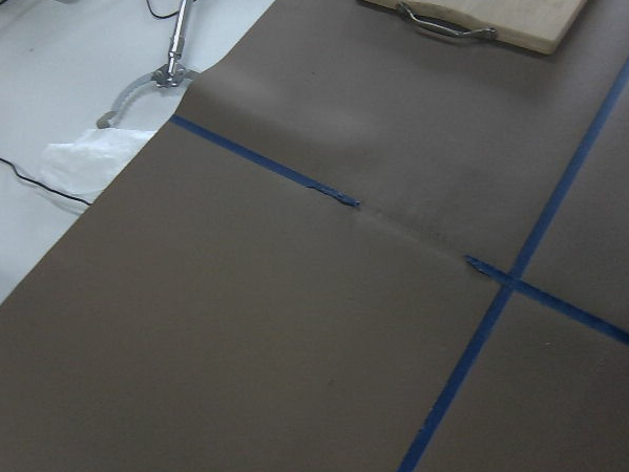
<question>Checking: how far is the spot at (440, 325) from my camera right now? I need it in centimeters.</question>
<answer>38.7 cm</answer>
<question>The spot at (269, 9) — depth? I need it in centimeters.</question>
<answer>60.1 cm</answer>
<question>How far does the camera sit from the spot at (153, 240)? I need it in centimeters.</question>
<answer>47.8 cm</answer>
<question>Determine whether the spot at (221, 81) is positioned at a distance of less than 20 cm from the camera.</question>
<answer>No</answer>
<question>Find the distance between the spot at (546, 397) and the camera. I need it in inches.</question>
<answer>13.7 in</answer>
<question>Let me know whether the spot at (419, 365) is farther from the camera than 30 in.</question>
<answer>No</answer>
